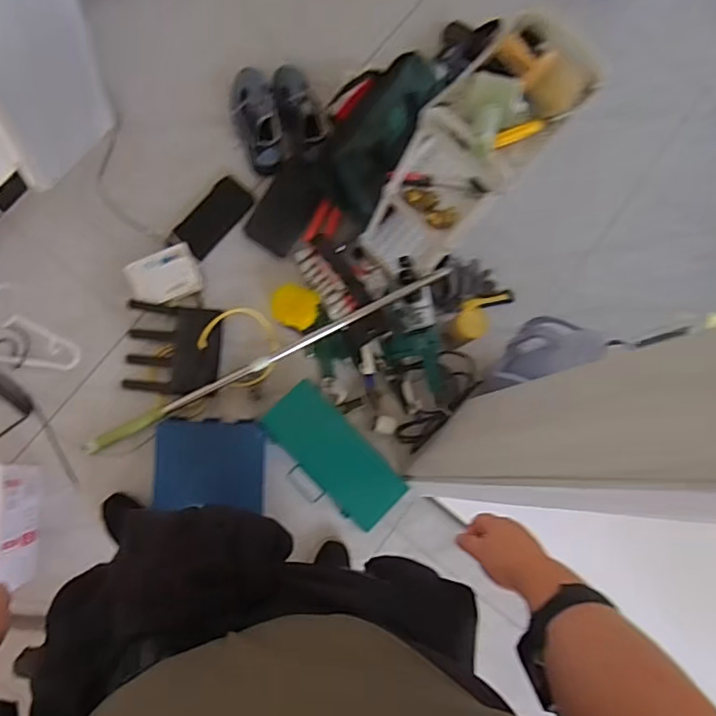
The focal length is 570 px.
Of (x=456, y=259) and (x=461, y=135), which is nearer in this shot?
(x=461, y=135)

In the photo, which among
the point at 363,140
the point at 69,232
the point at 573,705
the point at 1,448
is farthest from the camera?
the point at 363,140

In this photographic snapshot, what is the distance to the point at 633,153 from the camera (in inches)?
74.70

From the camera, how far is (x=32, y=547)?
110.2cm

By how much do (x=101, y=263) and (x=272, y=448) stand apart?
58.5 centimetres

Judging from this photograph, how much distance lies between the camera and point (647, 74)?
191.4cm

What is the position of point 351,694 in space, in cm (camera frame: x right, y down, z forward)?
(-0.4, 18.4, 29.3)

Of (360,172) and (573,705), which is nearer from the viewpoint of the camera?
(573,705)

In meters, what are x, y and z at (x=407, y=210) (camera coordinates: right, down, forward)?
(0.099, -0.308, 1.265)

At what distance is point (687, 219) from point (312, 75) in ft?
3.704

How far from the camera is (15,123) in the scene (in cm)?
110.5

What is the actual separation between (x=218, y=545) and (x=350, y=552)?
1.001m

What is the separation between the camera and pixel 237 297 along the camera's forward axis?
1364 mm

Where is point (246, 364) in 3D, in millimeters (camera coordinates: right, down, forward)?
(-263, 20, 1312)

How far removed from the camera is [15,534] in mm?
1097

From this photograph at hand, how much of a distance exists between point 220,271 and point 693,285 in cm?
135.0

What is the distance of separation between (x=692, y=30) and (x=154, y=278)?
174.9cm

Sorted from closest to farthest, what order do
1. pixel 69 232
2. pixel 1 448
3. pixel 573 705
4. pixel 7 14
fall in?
pixel 573 705 < pixel 7 14 < pixel 1 448 < pixel 69 232

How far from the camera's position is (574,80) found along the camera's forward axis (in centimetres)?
105.1

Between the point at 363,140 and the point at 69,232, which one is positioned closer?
the point at 69,232

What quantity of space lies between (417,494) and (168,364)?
652mm

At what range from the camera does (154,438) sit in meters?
1.248

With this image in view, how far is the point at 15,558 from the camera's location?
1.045 metres
